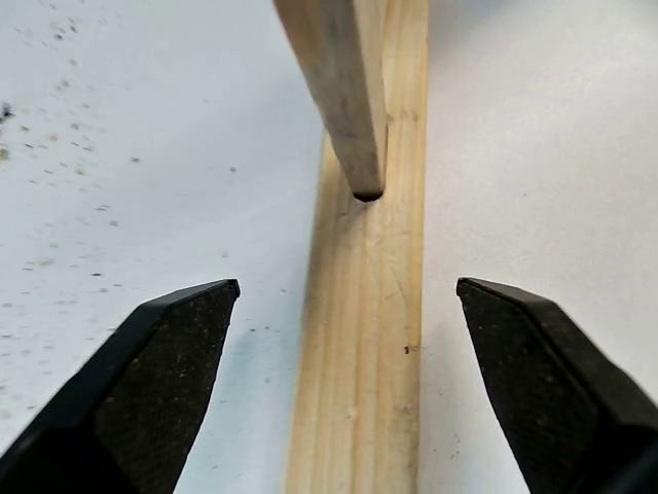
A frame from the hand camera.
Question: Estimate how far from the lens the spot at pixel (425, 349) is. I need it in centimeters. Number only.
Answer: 11.8

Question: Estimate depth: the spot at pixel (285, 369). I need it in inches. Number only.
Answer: 4.6

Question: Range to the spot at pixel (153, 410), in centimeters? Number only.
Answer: 6.0

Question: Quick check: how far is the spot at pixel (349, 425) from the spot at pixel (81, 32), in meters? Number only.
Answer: 0.249

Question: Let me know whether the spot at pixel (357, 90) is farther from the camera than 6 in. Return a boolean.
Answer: false

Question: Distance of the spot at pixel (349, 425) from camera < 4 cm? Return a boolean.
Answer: false

